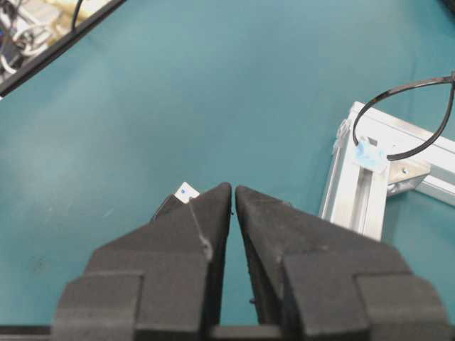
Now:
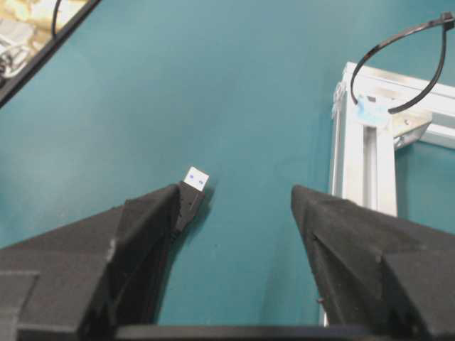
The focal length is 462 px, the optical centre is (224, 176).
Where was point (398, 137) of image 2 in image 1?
[393, 184]
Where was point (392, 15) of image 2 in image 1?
[409, 62]
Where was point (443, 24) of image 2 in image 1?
[453, 82]
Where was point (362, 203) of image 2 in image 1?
hidden
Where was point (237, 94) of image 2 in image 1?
[244, 115]
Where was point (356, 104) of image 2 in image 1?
[356, 144]
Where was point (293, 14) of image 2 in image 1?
[312, 46]
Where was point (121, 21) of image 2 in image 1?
[144, 25]
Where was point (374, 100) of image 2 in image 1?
[375, 143]
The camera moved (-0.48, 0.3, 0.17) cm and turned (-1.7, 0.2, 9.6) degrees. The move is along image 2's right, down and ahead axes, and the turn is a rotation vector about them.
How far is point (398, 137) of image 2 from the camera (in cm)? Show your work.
In image 1: (393, 184)
Lens distortion: small
Corrected for the turn = (393, 184) rotated by (1.7, -0.2, -9.6) degrees = (389, 142)
Shift in x = 389 - 398 = -9 px, too small to triangulate
Depth by eye ≈ 28.5 cm
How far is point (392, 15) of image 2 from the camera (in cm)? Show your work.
In image 1: (409, 62)
Lens distortion: small
Corrected for the turn = (409, 62) rotated by (1.7, -0.2, -9.6) degrees = (386, 18)
Shift in x = 386 - 392 = -6 px, too small to triangulate
Depth by eye ≈ 41.3 cm
